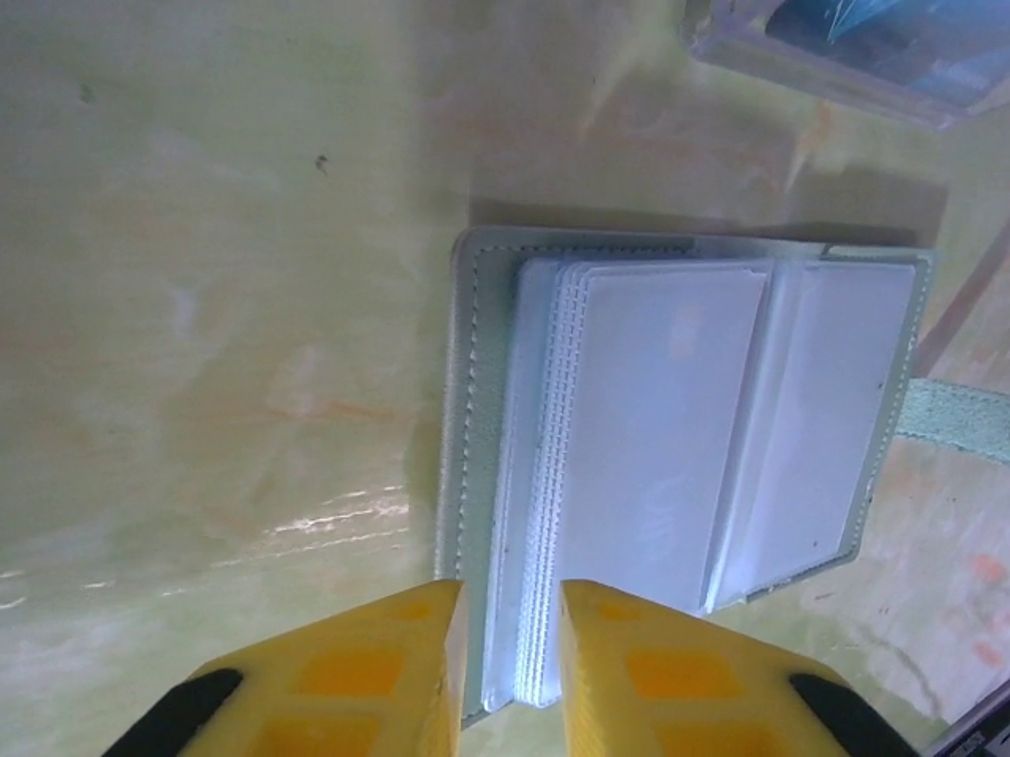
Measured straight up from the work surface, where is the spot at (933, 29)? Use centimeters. 1.8
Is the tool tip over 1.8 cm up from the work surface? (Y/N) Y.
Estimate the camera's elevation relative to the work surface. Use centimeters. 9.5
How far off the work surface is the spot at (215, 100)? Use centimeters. 0.0
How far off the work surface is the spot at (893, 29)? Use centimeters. 1.6
